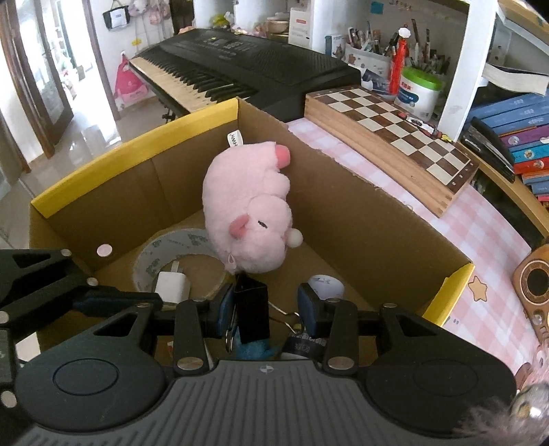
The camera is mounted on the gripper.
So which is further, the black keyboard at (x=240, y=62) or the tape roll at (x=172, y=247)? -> The black keyboard
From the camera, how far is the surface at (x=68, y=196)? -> Approx. 17 cm
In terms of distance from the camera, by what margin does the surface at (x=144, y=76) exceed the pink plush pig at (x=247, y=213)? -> Approx. 48 cm
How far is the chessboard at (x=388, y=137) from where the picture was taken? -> Approx. 31 cm
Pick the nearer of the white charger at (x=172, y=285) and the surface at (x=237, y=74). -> The white charger at (x=172, y=285)
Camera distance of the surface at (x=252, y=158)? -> Approx. 19 cm
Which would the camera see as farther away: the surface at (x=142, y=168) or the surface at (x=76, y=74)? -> The surface at (x=76, y=74)
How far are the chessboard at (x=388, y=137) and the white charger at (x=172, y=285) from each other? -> Approx. 32 cm
